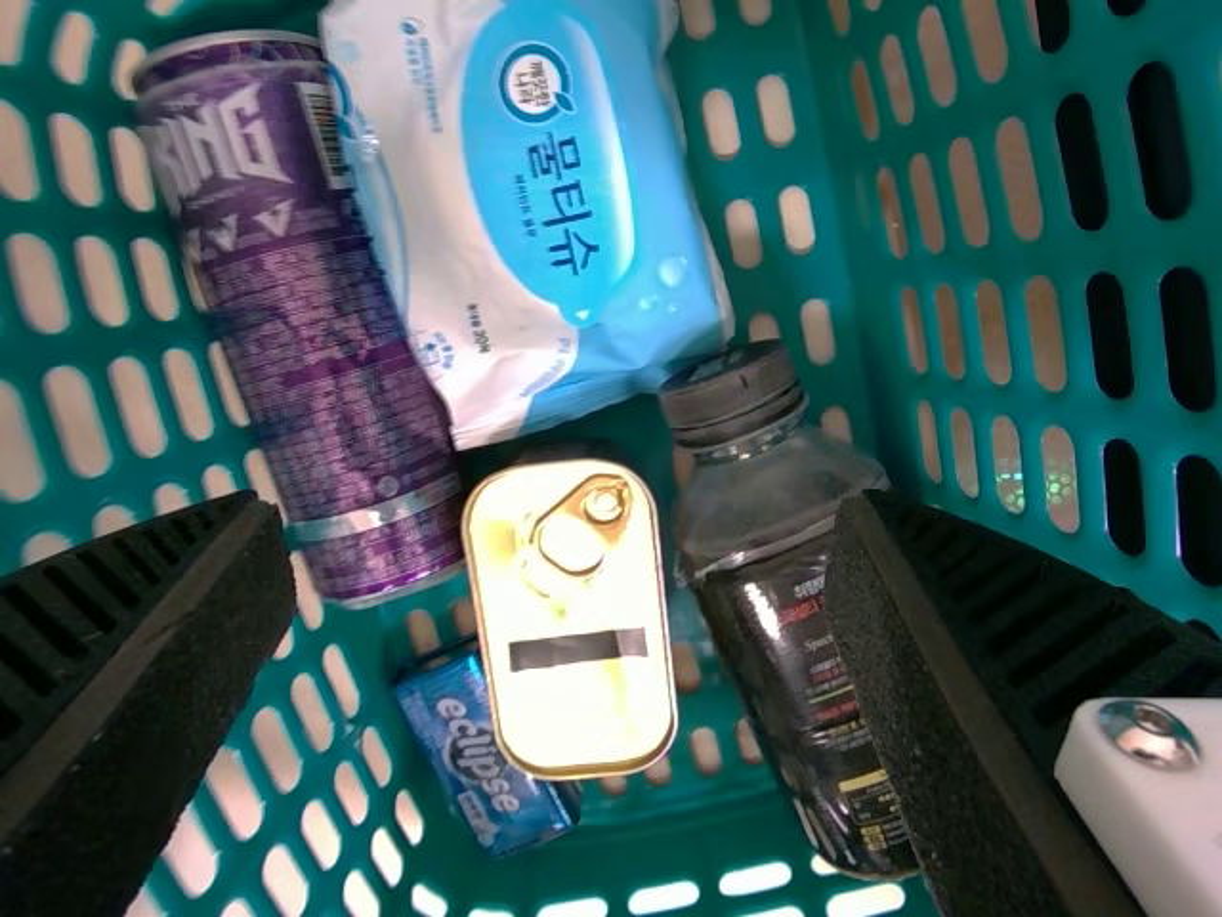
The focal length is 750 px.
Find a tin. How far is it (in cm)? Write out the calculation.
Pixel: (571, 660)
Edges: (479, 630), (665, 609)
Size in the image = √((665 − 479)² + (630 − 609)²) = 187 px
Physical size ≈ 5.7 cm
Distance = focal length × physical size ÷ size in the image = 750 × 5.7 ÷ 187 = 22.9 cm
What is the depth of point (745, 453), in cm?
21.2
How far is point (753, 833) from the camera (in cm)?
27.7
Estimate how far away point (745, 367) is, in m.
0.205
